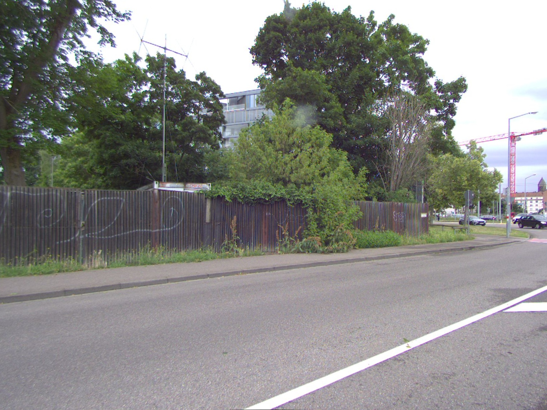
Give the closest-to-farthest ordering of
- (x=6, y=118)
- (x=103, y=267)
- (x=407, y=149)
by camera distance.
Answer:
(x=103, y=267)
(x=6, y=118)
(x=407, y=149)

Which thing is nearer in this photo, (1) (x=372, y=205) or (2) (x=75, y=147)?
(1) (x=372, y=205)

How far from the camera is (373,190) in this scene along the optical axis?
20357 mm

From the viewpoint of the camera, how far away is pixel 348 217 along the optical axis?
14.2m

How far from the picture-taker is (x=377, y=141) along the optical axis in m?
19.2

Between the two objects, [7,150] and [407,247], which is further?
[7,150]

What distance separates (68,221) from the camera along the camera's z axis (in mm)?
8423

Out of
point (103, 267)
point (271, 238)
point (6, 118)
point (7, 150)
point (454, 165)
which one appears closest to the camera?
point (103, 267)

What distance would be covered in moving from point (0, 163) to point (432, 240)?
20.9m

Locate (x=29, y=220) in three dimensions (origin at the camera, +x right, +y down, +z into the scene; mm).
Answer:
(-5860, 360, 7993)

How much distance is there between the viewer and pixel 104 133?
84.2 feet

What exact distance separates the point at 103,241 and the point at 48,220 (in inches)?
54.1

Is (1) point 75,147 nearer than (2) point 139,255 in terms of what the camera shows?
No

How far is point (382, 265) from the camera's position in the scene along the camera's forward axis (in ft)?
32.9

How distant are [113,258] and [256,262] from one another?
3.90 metres

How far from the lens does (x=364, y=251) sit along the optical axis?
12.5 m

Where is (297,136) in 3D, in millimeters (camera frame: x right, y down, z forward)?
(1170, -3173, 16220)

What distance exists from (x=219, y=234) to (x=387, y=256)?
236 inches

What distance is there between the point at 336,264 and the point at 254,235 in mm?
3345

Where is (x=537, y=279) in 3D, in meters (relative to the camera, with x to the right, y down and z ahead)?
(6.02, 1.64, 7.78)

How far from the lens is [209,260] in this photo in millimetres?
9690

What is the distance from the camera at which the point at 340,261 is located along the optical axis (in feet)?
34.6

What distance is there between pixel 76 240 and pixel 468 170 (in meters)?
36.5
